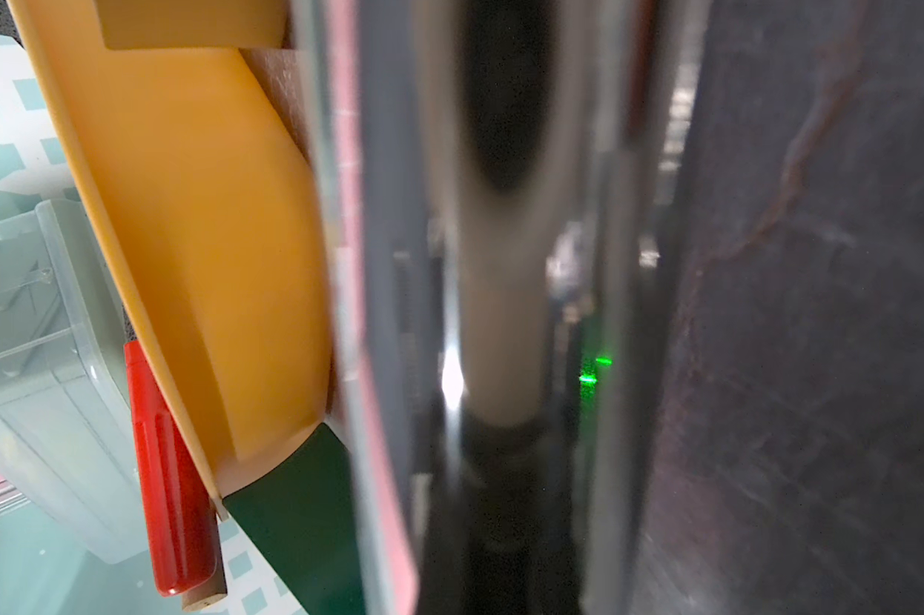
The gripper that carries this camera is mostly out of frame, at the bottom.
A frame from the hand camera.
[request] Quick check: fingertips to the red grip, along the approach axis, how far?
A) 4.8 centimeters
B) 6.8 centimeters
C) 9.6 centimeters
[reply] C
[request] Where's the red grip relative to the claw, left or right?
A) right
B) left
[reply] B
